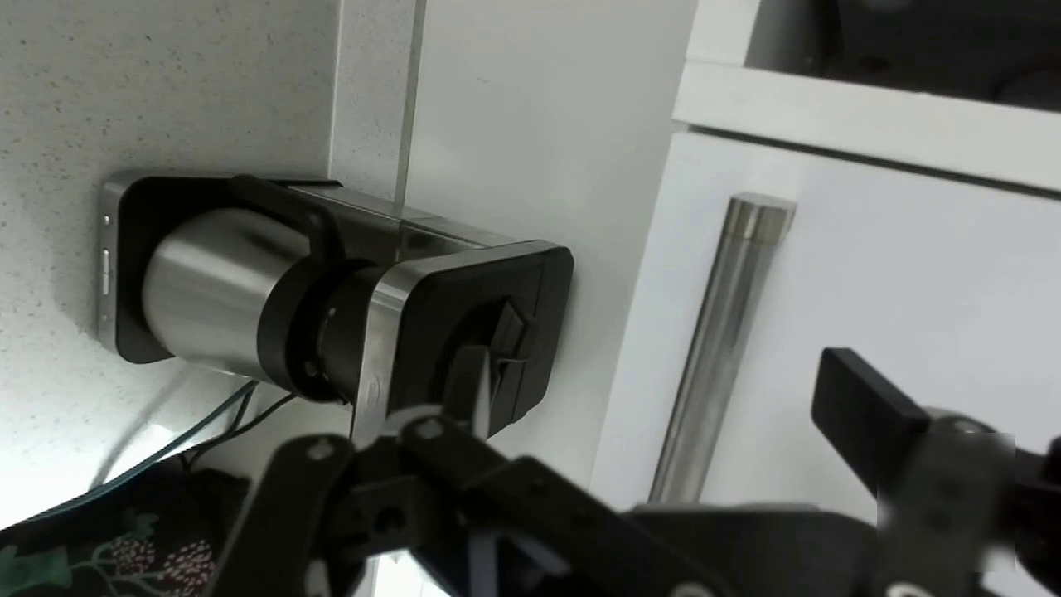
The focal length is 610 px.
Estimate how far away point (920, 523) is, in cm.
8.2
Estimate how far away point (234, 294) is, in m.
0.506
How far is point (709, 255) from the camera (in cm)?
20.6
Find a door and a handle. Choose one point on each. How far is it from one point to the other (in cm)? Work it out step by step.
Door: pixel (894, 273), depth ~ 18.3 cm
Handle: pixel (712, 357), depth ~ 18.7 cm
Gap across the image ~ 6.0 cm
Depth gap = 18.7 - 18.3 = 0.4 cm
Total distance = sqrt(gap across the image**2 + depth gap**2) = sqrt(6.0**2 + 0.4**2) = 6.0 cm
